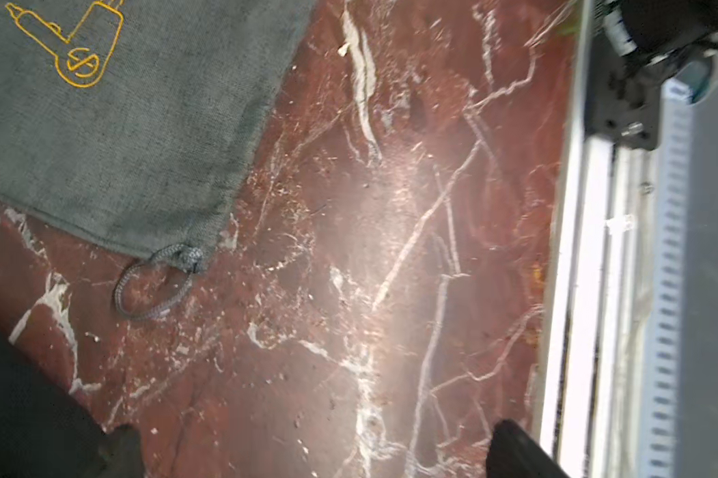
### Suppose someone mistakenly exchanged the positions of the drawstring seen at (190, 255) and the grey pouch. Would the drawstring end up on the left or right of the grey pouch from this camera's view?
Left.

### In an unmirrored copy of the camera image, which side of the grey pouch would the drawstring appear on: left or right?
Right.

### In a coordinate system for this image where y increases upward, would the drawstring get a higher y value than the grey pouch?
No.

